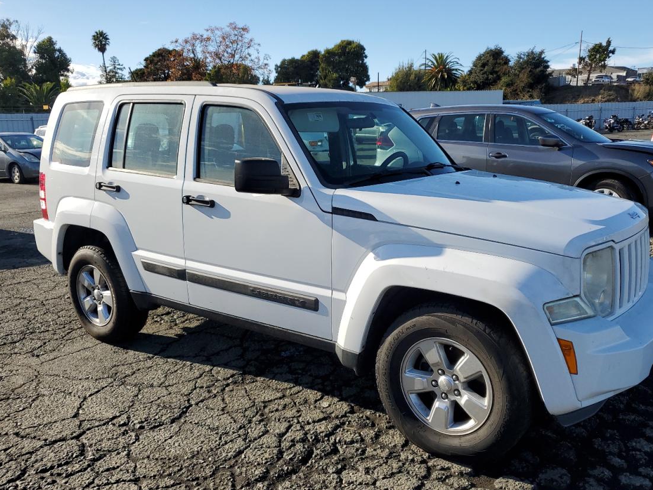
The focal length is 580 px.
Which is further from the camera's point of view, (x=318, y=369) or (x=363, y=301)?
(x=318, y=369)

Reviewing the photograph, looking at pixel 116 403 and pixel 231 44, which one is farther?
pixel 231 44

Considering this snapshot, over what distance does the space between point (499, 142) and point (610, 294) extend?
5997 mm

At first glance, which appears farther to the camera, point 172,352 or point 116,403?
point 172,352

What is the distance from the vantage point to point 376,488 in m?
2.84

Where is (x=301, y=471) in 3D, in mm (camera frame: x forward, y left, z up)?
(2999, 130, -1188)

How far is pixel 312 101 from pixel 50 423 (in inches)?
103

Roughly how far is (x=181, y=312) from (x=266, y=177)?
271 cm

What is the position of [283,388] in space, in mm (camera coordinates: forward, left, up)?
(3902, 293, -977)

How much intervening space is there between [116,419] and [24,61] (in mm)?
79169

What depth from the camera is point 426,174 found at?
3.85 metres

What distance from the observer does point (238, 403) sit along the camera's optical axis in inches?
146

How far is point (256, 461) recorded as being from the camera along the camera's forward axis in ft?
10.1

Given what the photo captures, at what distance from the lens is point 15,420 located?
3597 mm

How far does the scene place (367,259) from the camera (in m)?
3.15

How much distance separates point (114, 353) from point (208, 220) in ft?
5.15

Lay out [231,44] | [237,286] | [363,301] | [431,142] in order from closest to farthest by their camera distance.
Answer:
[363,301]
[237,286]
[431,142]
[231,44]

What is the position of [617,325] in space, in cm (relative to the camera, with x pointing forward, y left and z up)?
(271, -139, -39)

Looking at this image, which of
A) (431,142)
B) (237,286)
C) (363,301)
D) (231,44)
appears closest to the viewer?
(363,301)

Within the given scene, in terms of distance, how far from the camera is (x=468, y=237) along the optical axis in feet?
9.37

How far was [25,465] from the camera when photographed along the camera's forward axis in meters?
3.11

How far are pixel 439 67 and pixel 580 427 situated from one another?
7422cm

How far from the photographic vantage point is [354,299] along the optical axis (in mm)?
3159
